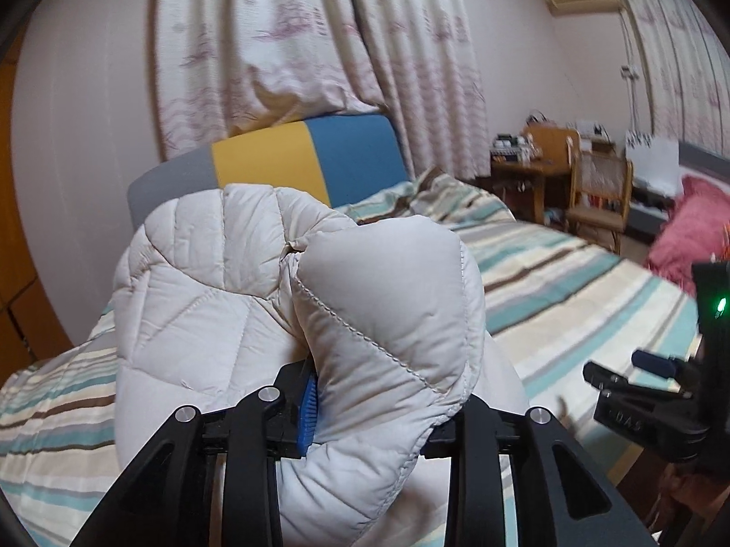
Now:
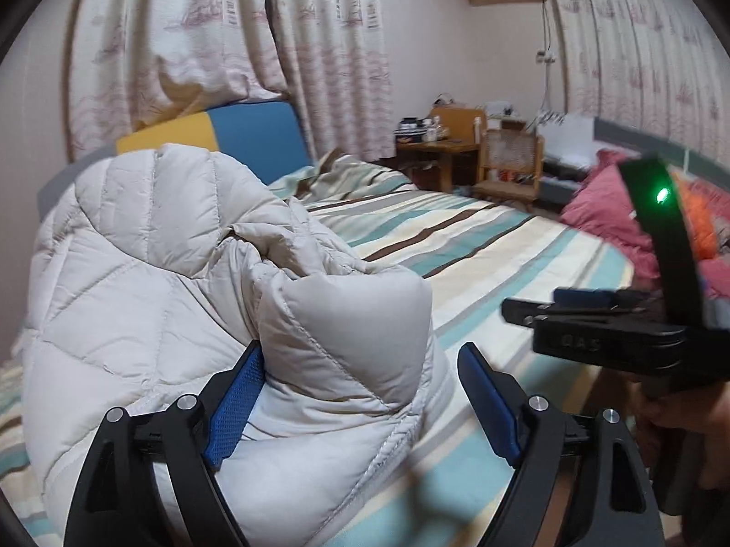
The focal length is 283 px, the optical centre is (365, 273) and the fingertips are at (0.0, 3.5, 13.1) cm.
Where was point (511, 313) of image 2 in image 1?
[590, 375]
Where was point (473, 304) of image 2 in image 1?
[560, 354]
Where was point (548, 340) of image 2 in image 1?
[607, 412]
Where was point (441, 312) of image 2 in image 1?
[532, 360]
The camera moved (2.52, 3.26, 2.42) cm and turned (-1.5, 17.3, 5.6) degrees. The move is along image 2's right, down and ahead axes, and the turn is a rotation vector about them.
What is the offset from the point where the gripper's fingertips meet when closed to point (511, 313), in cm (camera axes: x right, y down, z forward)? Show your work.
In image 1: (590, 375)
Lens distortion: too large to triangulate
Estimated depth ≈ 17.9 cm
Right of the camera ≈ 10.3 cm
Down from the camera ≈ 2.9 cm
From the fingertips = (right, down, depth) − fingertips = (10.3, 2.9, 17.9) − (0.0, 3.5, 13.1) = (10.3, -0.6, 4.8) cm
Between the fingers? no
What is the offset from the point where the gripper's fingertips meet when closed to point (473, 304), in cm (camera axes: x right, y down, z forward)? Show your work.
In image 1: (560, 354)
Lens distortion: too large to triangulate
Estimated depth ≈ 27.6 cm
Right of the camera ≈ 11.1 cm
Down from the camera ≈ 3.2 cm
From the fingertips = (right, down, depth) − fingertips = (11.1, 3.2, 27.6) − (0.0, 3.5, 13.1) = (11.1, -0.3, 14.5) cm
Between the fingers? no
